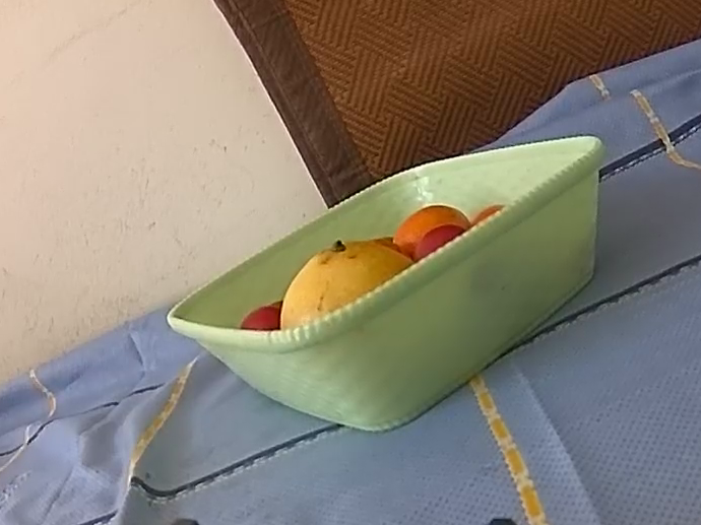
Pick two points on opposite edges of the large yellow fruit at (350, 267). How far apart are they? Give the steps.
Real span ≈ 4.9 cm
Edges: (281, 308), (390, 245)
Apparent span = √((390 − 281)² + (308 − 245)²) = 126 px
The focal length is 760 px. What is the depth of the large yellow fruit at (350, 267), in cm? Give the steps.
Depth = focal length × real span / apparent span = 760 × 4.9 / 126 = 29.6 cm
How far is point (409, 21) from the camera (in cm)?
46.1
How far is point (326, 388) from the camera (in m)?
0.270
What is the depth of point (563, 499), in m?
0.200
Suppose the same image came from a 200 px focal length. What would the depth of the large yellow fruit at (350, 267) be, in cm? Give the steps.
Depth = focal length × real span / apparent span = 200 × 4.9 / 126 = 7.8 cm
